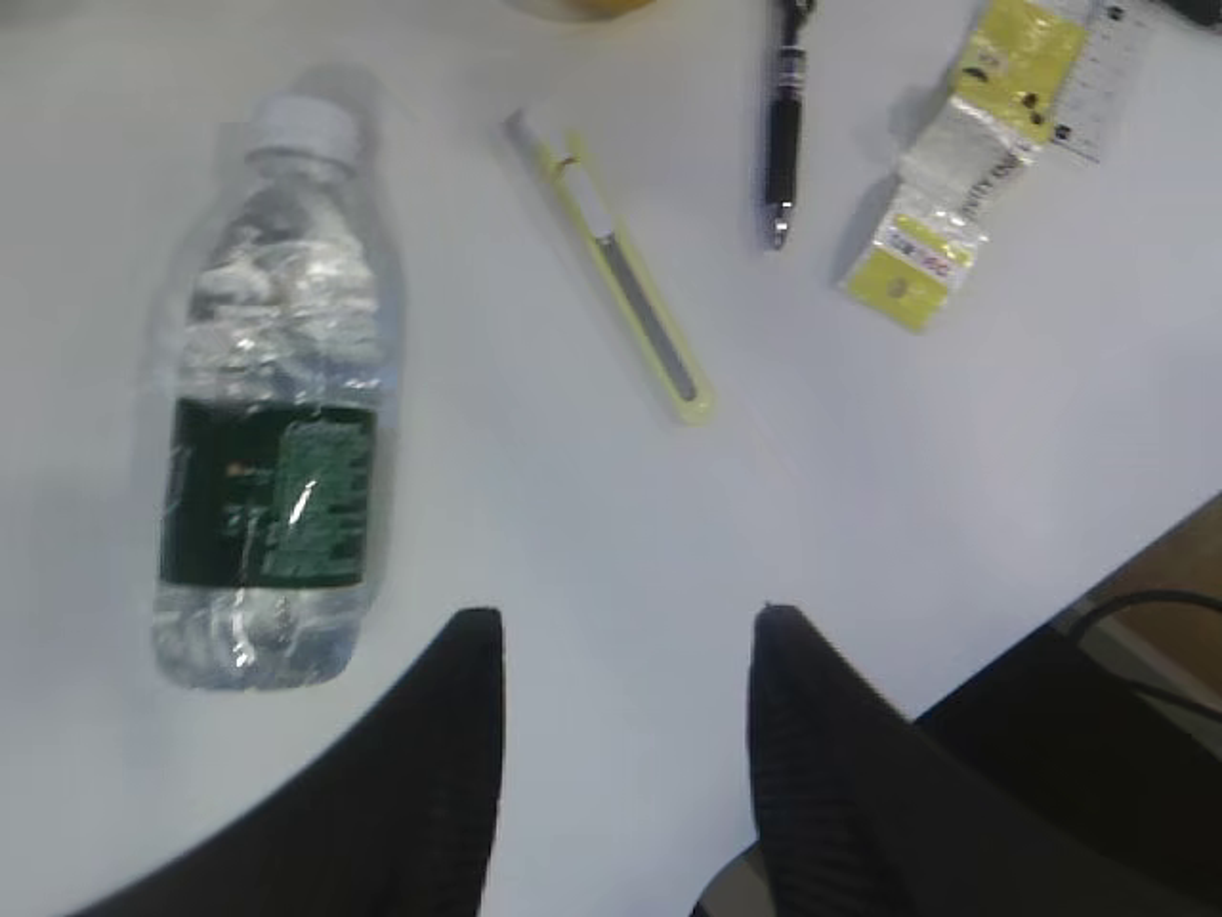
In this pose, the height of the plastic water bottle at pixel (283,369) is 6.0 centimetres.
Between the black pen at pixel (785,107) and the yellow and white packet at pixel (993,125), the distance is 7.5 centimetres.
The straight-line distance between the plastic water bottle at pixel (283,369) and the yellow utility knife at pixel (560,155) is 12.6 centimetres.
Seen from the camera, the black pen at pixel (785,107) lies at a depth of 34.6 centimetres.
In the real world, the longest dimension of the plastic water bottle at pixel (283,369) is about 18.0 centimetres.
